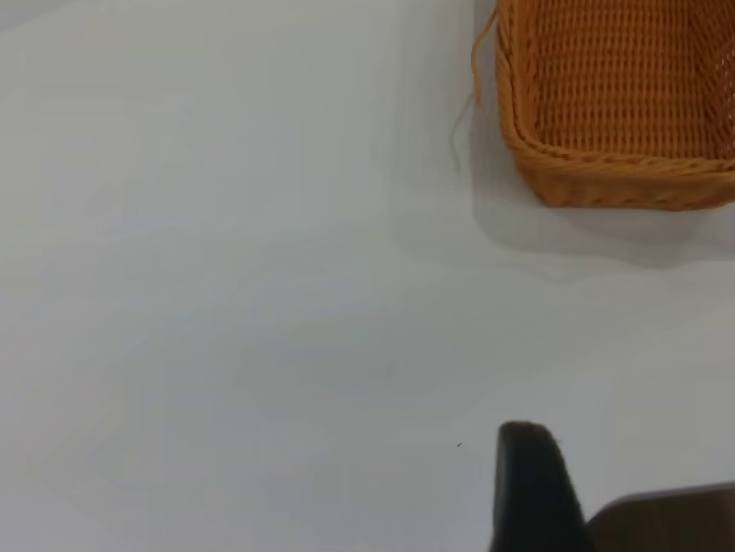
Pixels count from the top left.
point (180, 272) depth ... 536mm
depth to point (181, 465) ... 474mm
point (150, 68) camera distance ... 623mm
